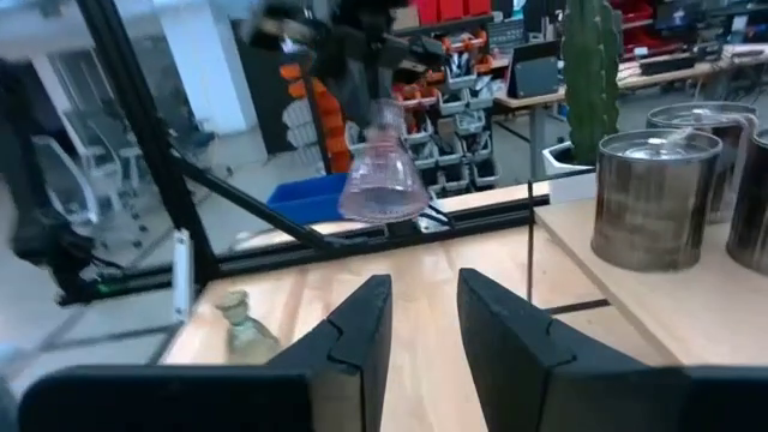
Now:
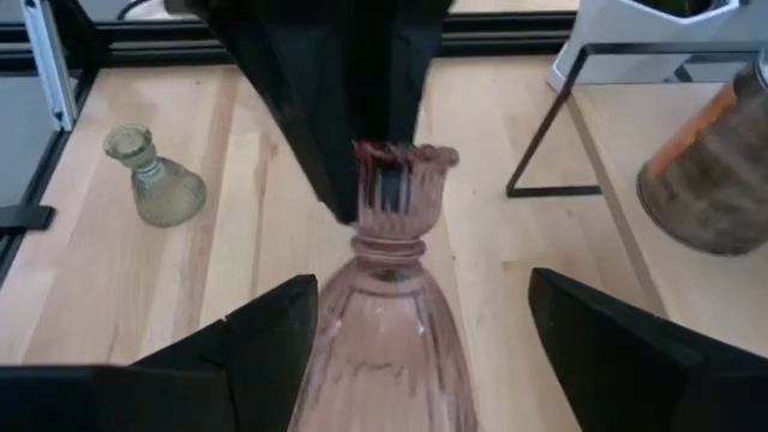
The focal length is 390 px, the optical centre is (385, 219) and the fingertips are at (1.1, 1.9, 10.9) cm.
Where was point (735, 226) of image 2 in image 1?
[651, 241]
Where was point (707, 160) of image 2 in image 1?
[607, 204]
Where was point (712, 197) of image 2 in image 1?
[625, 226]
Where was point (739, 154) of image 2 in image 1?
[616, 191]
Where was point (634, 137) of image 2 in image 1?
[584, 225]
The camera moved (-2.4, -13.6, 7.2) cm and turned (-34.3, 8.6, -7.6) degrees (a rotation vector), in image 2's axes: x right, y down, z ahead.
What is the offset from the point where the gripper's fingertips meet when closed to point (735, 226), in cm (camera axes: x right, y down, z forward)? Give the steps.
Match in image 1: (651, 241)
Lens distortion: small
Corrected for the turn = (651, 241) rotated by (34.3, -8.6, 7.6) degrees = (609, 31)
Shift in y = 31 - 226 = -195 px
Pixels from centre = 31 - 219 = -188 px
Depth = (focal length × move down - pixels from centre × move ahead) / shift = (390 × (-13.6) - (-188) × 7.2) / (-195) = (-5304 - (-1353.6)) / (-195) = -3950.4 / (-195) = 20.3 cm
Right of the camera ≈ 18.4 cm
Down from the camera ≈ 0.4 cm
Offset = (right, down, depth) - fingertips = (18.4, 0.4, 20.3) - (1.1, 1.9, 10.9) = (17.3, -1.5, 9.4) cm
Between the fingers? no
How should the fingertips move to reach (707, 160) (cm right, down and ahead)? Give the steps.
Match in image 1: (607, 204)
Lens distortion: small
Corrected for the turn = (607, 204) rotated by (34.3, -8.6, 7.6) degrees = (586, -22)
Shift in y = -22 - 160 = -182 px
Pixels from centre = -22 - 219 = -241 px
Depth = (focal length × move down - pixels from centre × move ahead) / shift = (390 × (-13.6) - (-241) × 7.2) / (-182) = (-5304 - (-1735.2)) / (-182) = -3568.8 / (-182) = 19.6 cm
Right of the camera ≈ 16.4 cm
Down from the camera ≈ -3.0 cm
Offset = (right, down, depth) - fingertips = (16.4, -3.0, 19.6) - (1.1, 1.9, 10.9) = (15.3, -4.9, 8.7) cm
Between the fingers? no
